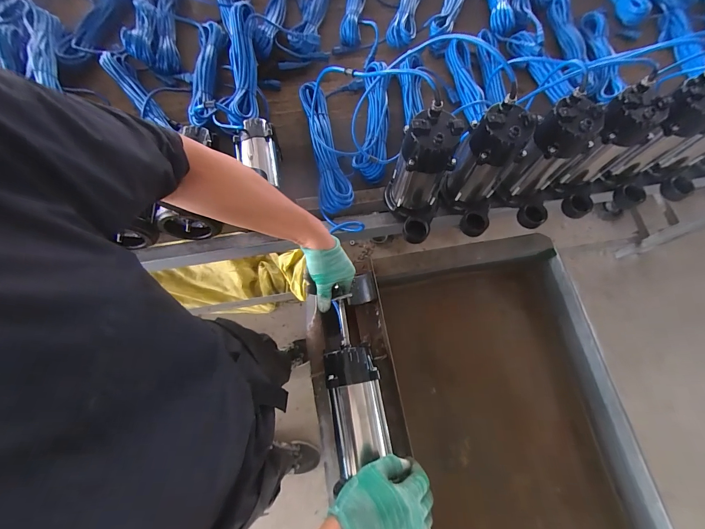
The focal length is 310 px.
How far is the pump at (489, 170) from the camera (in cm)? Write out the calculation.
Endpoints: (520, 105), (460, 230)
True size ≈ 27.8 cm
Size in pixels = √((520 - 460)² + (230 - 105)²) = 139 px
Distance from the camera = focal length · true size / size in pixels = 310 · 27.8 / 139 = 62.0 cm
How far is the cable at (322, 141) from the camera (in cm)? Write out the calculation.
Endpoints: (312, 81), (336, 214)
True size ≈ 31.7 cm
Size in pixels = √((336 - 312)² + (214 - 81)²) = 135 px
Distance from the camera = focal length · true size / size in pixels = 310 · 31.7 / 135 = 72.8 cm
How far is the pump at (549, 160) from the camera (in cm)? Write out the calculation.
Endpoints: (592, 101), (518, 221)
True size ≈ 28.8 cm
Size in pixels = √((592 - 518)² + (221 - 101)²) = 141 px
Distance from the camera = focal length · true size / size in pixels = 310 · 28.8 / 141 = 63.3 cm
